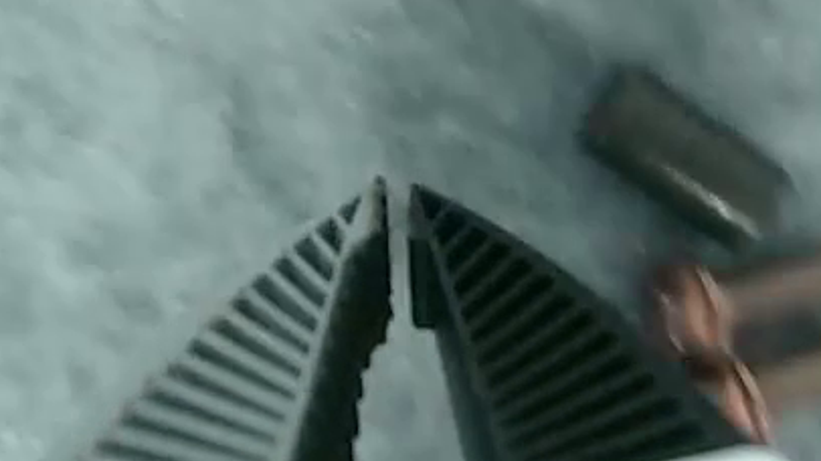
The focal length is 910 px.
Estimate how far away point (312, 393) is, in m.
0.092
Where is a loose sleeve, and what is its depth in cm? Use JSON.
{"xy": [684, 154], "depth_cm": 16.1}
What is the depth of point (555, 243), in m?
0.171
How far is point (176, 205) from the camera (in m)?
0.165
